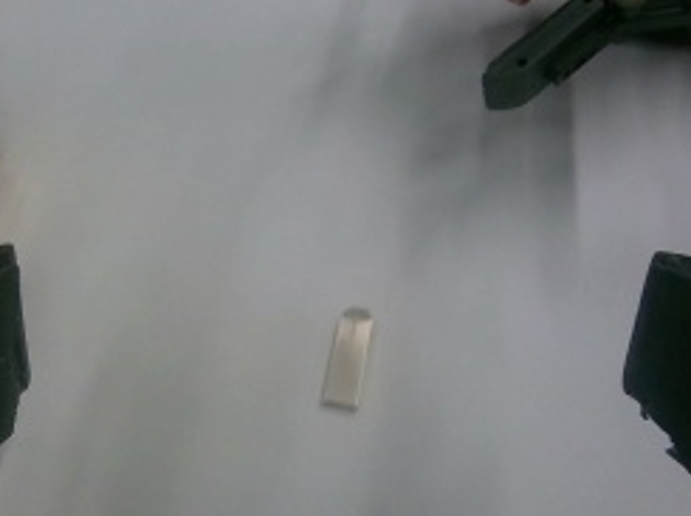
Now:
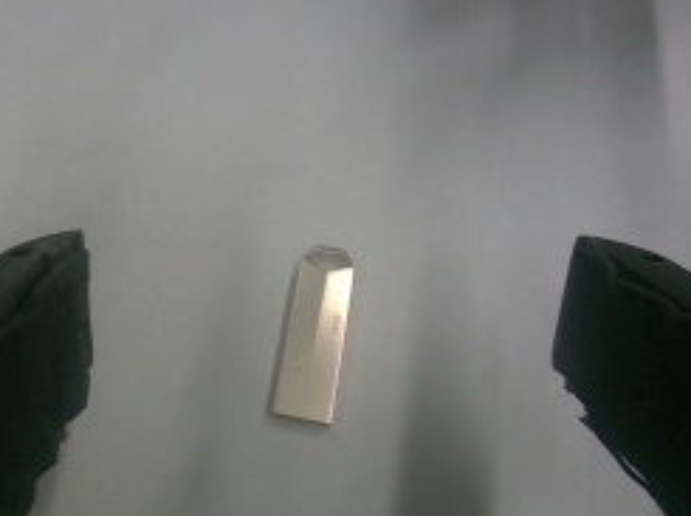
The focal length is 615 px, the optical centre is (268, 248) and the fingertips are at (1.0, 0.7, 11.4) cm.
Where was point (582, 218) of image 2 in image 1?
[521, 291]
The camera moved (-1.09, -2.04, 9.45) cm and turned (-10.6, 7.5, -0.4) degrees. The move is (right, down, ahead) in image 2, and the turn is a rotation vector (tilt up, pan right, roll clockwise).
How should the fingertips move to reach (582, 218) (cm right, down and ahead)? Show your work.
Match in image 1: (521, 291)
Lens distortion: small
Without the rotation = (521, 291) rotated by (10.6, -7.5, 0.4) degrees = (432, 179)
Disparity in x = 432 - 582 = -150 px
Pixels from centre = 432 - 268 = 164 px
Depth = (focal length * move right - pixels from centre * move ahead) / disparity = (615 * (-1.09) - 164 * 9.45) / (-150) = (-670.35 - 1549.8) / (-150) = -2220.15 / (-150) = 14.8 cm
Right of the camera = (x - centre x) * depth / focal length = (582 - 268) * 14.8 / 615 = 7.6 cm
Down from the camera = (y - centre y) * depth / focal length = (218 - 248) * 14.8 / 615 = -0.7 cm
From the fingertips = (right, down, depth) - fingertips = (7.6, -0.7, 14.8) - (1.0, 0.7, 11.4) = (6.6, -1.4, 3.4) cm
Between the fingers? no
